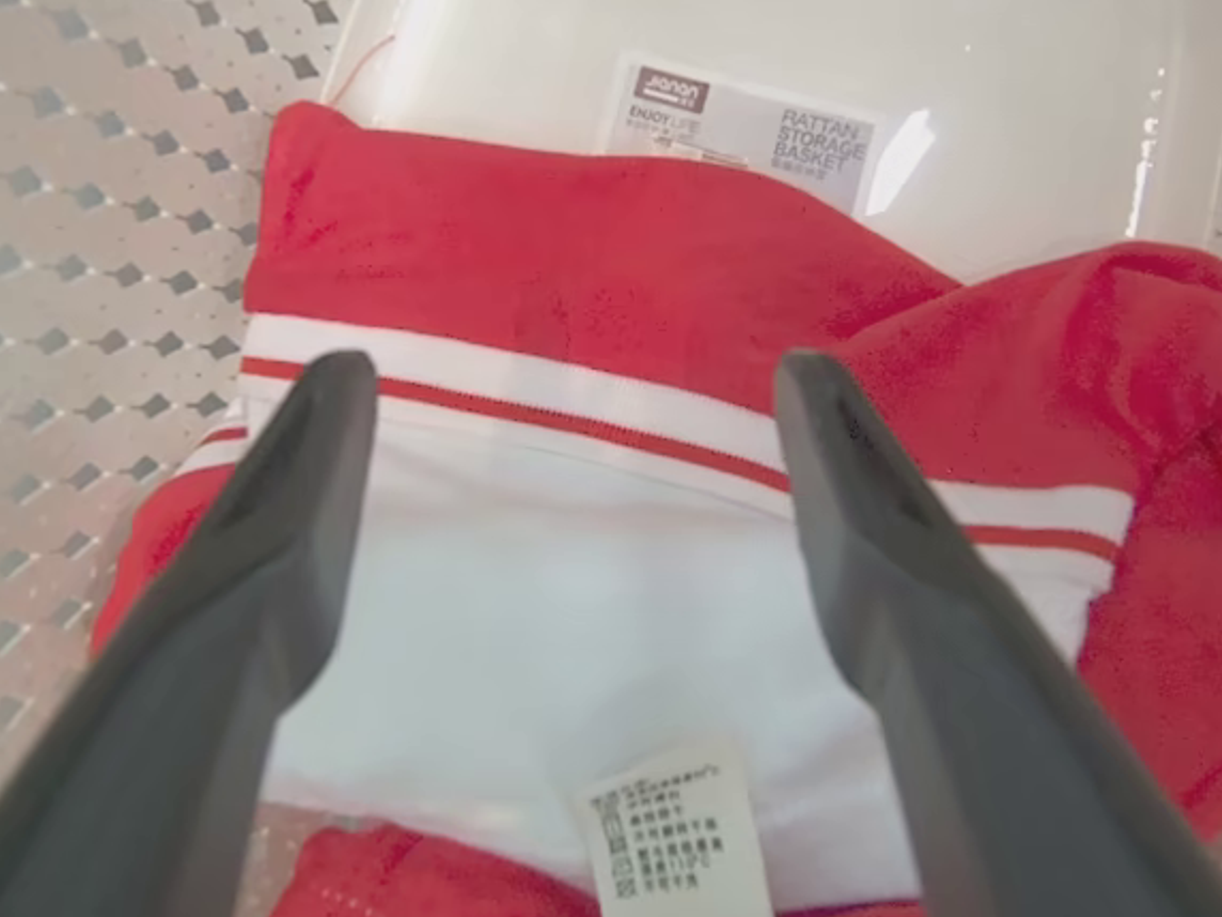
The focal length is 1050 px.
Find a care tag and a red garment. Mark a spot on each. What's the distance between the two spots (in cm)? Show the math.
Care tag: pixel (676, 851), depth ≈ 16.0 cm
Red garment: pixel (547, 595), depth ≈ 17.0 cm
Offset across the image ≈ 4.2 cm
Depth offset = 17.0 - 16.0 = 1.0 cm
Total distance = √(offset across the image² + depth offset²) = √(4.2² + 1.0²) = 4.3 cm
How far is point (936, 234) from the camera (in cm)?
22.7
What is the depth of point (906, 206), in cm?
22.8
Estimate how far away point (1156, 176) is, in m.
0.21
